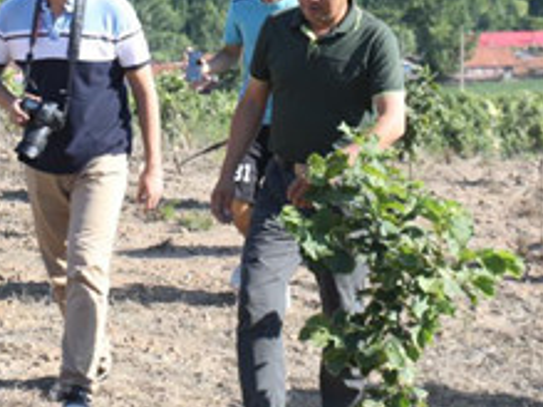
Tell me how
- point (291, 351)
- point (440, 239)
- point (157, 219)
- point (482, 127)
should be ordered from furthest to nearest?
1. point (482, 127)
2. point (157, 219)
3. point (291, 351)
4. point (440, 239)

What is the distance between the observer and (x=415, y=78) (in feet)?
30.1

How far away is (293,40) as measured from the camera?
14.7 ft

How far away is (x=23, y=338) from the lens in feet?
20.1

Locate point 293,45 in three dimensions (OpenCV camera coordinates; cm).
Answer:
(8, -56, 447)

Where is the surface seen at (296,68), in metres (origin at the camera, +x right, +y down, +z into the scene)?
(0.09, -0.48, 4.45)

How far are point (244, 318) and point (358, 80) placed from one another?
92 centimetres

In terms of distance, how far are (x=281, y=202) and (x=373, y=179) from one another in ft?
1.94

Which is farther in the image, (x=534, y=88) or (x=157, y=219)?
(x=534, y=88)

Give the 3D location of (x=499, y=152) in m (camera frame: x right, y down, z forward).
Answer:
(2.30, -0.51, 12.58)

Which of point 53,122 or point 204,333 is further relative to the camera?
point 204,333

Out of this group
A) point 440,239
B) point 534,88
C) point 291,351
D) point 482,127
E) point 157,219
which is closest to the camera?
point 440,239

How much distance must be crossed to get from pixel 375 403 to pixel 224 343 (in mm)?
1963

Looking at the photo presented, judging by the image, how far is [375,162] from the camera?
13.5ft

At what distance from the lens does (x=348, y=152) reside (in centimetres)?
409

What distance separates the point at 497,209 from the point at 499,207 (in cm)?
10

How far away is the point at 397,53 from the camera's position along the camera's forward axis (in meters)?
4.47

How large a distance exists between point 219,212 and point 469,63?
62.2m

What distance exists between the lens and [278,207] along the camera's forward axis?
457 centimetres

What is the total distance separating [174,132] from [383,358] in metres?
7.38

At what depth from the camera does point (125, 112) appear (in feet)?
16.7

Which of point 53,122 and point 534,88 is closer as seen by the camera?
point 53,122

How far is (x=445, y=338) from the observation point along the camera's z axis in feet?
20.8
